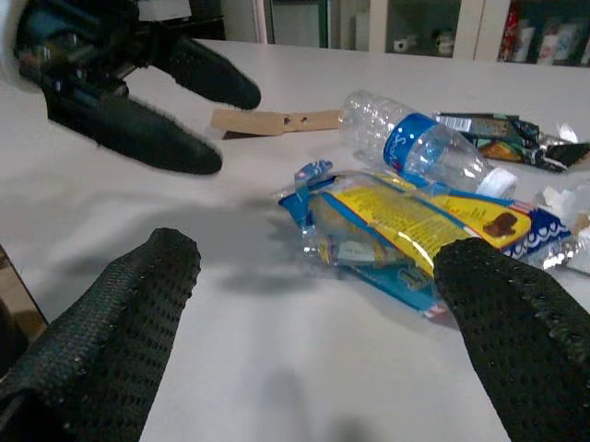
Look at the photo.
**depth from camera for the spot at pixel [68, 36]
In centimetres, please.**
15.2 cm.

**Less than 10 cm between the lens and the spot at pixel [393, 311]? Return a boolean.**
False

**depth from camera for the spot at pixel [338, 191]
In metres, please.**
0.221 m.

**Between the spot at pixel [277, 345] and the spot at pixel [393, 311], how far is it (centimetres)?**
6.1 cm.

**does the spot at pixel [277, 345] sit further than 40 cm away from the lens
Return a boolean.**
False

